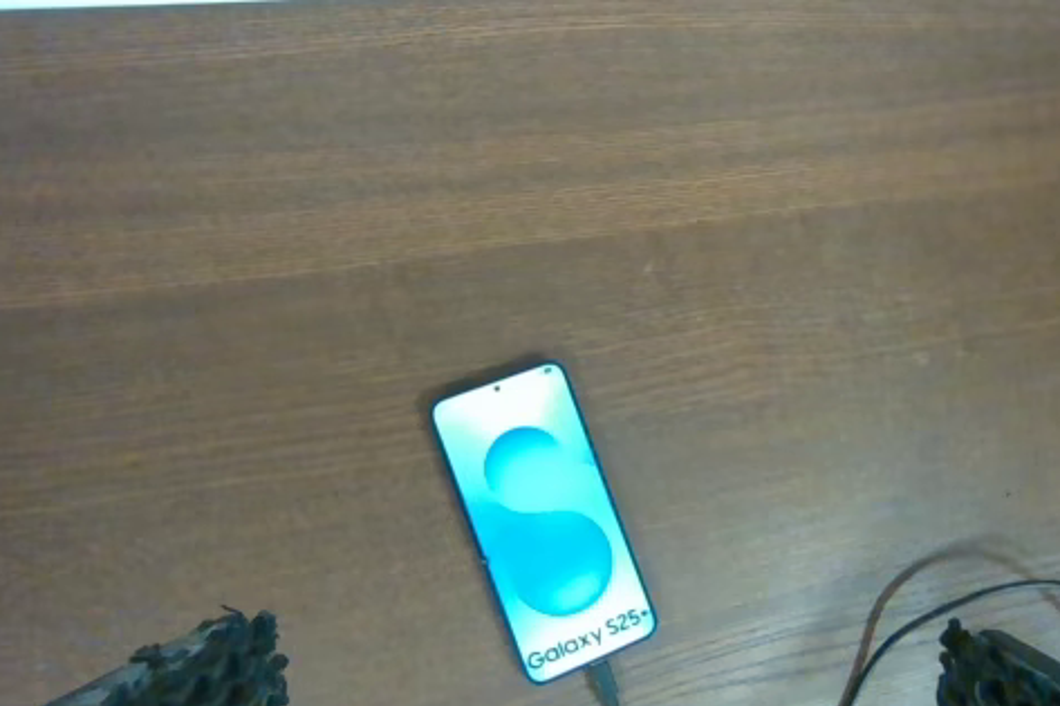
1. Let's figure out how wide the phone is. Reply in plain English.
0.074 m or so.
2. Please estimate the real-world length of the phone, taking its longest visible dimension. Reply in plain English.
Approximately 0.155 m.
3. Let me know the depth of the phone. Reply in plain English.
It's 0.384 m away.
